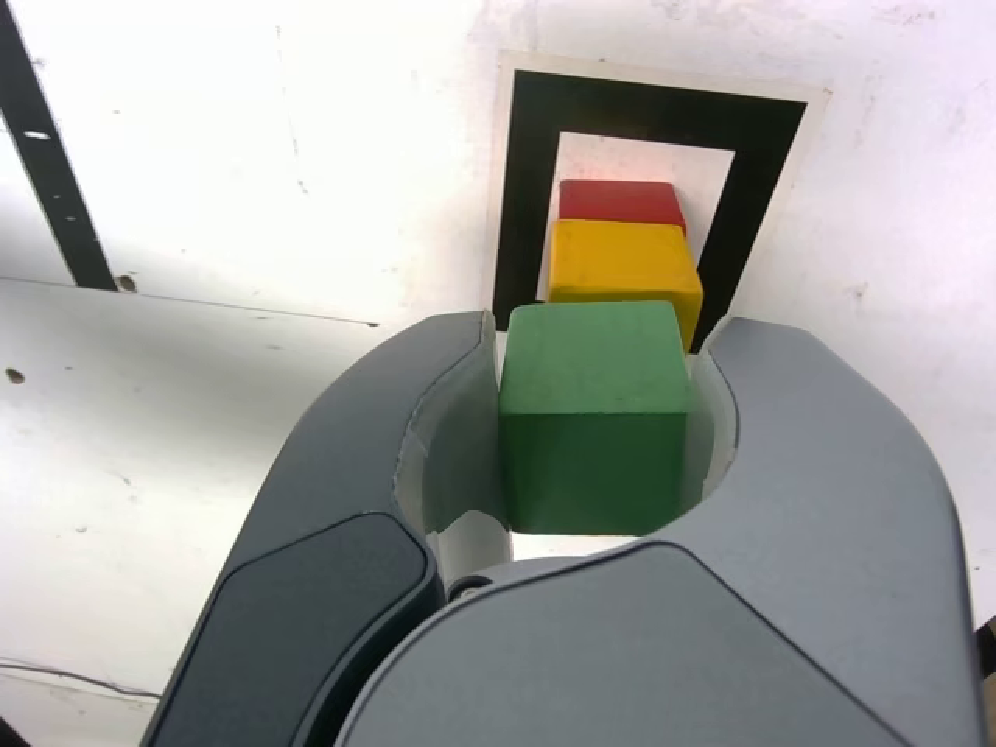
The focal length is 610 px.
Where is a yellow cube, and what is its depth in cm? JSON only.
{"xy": [603, 260], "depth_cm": 17.2}
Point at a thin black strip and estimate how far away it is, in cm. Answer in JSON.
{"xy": [56, 190], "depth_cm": 24.3}
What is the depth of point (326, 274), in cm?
25.7
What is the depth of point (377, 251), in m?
0.25
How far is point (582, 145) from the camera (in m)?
0.21
